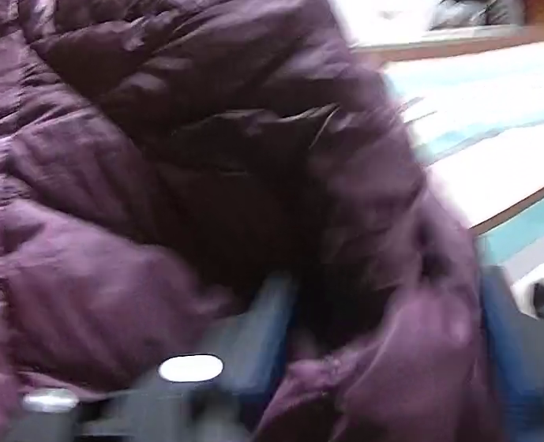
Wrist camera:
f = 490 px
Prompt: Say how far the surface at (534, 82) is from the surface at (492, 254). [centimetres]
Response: 29.5 cm.

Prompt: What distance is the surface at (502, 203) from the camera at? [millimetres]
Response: 301 mm.

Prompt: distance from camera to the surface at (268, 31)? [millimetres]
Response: 124 mm.

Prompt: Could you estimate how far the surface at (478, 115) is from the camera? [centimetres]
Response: 39.3 cm.

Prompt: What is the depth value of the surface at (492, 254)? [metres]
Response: 0.265 m.

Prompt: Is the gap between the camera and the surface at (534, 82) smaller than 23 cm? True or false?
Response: False.

